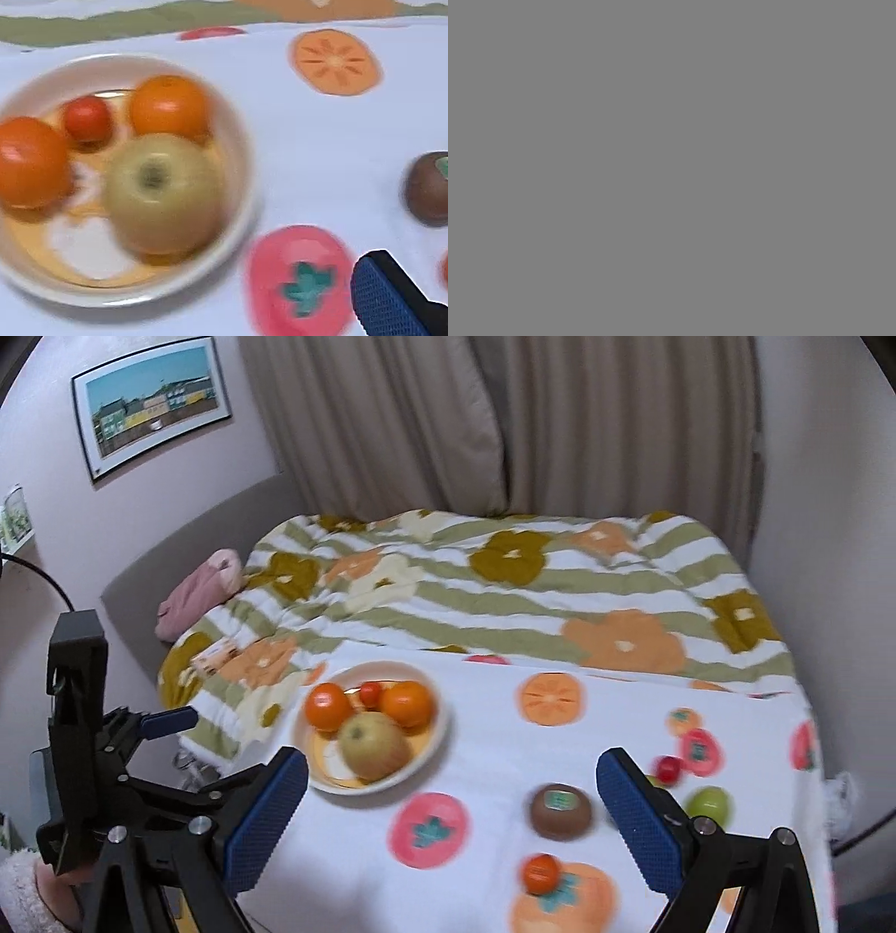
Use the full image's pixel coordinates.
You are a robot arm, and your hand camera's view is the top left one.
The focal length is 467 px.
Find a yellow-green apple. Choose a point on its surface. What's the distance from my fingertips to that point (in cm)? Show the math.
Where the fingertips would meet: at (158, 240), depth ≈ 13.1 cm
Yellow-green apple: at (163, 195), depth ≈ 24.5 cm
Forward = object depth − fingertip depth = 24.5 − 13.1 = 11.4 cm
Right of the fingertips ≈ 0.2 cm
Down from the fingertips ≈ 0.6 cm
Distance = √(forward² + right² + down²) = √(11.4² + 0.2² + 0.6²) = 11.4 cm
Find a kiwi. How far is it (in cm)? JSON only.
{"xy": [440, 187], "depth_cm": 26.4}
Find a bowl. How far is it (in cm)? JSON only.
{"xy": [242, 178], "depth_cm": 29.1}
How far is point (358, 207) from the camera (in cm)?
29.7
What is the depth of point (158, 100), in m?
0.303
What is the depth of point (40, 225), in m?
0.297
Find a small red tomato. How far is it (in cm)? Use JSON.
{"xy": [85, 119], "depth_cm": 31.7}
